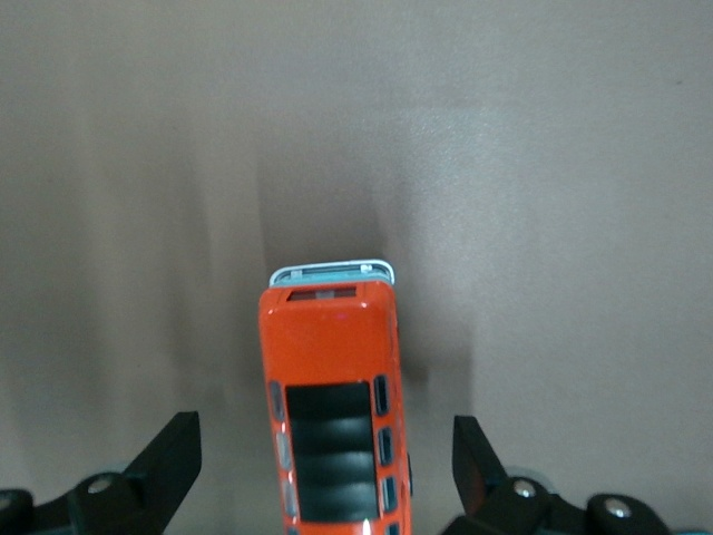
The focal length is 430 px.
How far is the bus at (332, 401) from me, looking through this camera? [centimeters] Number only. 13.1
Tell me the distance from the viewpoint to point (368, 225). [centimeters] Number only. 17.3
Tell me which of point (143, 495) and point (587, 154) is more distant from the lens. point (587, 154)
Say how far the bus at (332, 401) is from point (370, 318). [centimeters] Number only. 2.8
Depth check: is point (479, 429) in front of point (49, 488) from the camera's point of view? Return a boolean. True
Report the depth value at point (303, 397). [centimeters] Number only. 13.1
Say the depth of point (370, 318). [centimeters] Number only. 12.8
